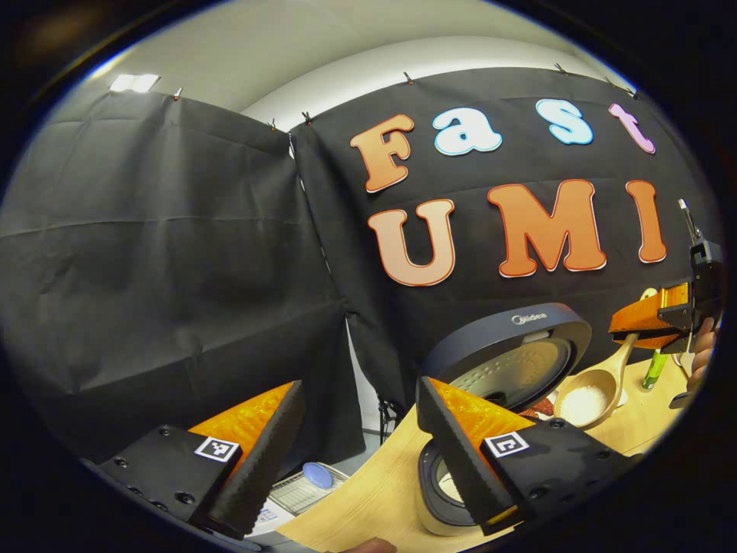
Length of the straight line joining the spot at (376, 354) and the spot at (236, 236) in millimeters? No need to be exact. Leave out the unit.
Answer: 815
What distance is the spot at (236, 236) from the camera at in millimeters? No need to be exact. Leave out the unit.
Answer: 678
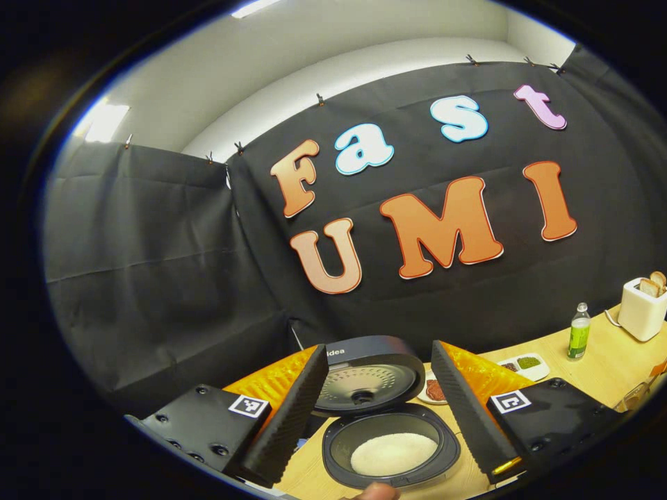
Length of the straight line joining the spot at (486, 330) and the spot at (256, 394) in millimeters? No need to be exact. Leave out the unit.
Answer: 834
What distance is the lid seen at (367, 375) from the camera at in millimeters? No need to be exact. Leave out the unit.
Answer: 303
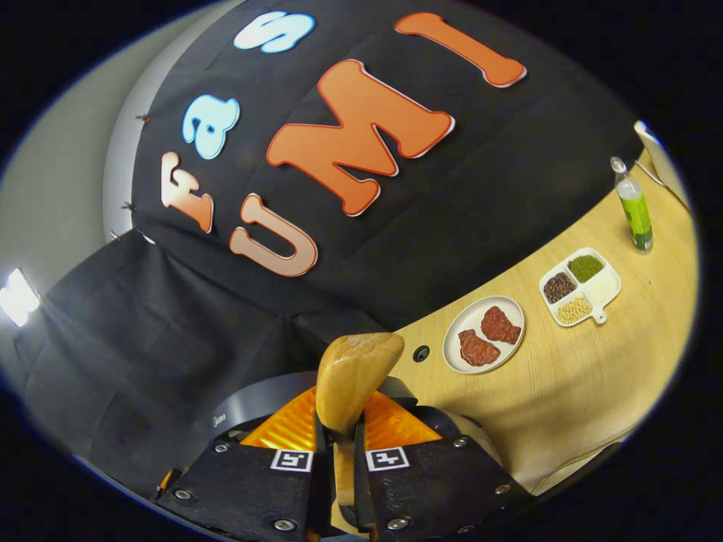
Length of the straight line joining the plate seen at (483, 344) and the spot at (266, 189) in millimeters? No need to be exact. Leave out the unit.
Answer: 704
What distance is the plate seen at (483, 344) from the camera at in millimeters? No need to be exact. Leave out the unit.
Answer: 486
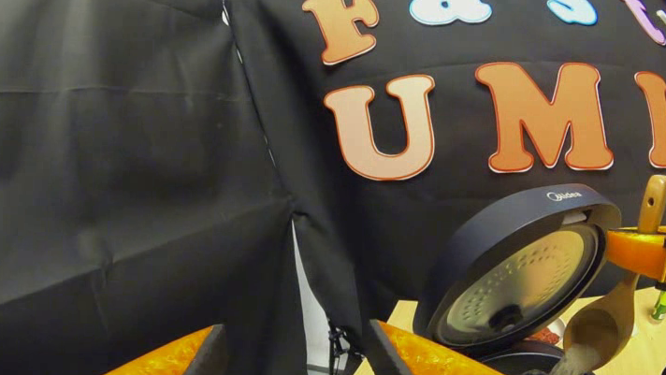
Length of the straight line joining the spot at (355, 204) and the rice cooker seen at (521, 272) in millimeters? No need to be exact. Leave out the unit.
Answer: 736
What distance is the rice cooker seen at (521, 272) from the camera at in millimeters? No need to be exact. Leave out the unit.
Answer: 246
